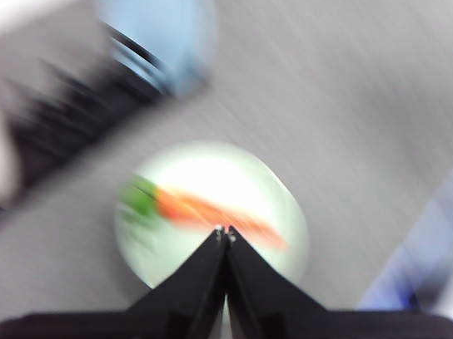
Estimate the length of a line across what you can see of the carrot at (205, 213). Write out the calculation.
Real size ≈ 15.3 cm
Edges: (157, 201), (275, 231)
Apparent size = √((275 − 157)² + (231 − 201)²) = 122 px
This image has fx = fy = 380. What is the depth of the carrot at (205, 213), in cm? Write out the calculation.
Distance from the camera = focal length × real size ÷ apparent size = 380 × 15.3 ÷ 122 = 47.7 cm
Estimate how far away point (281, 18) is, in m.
0.716
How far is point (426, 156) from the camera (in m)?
0.514
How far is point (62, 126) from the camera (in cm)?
55.0
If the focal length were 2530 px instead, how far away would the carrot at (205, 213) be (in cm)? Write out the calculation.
Distance from the camera = focal length × real size ÷ apparent size = 2530 × 15.3 ÷ 122 = 317.3 cm
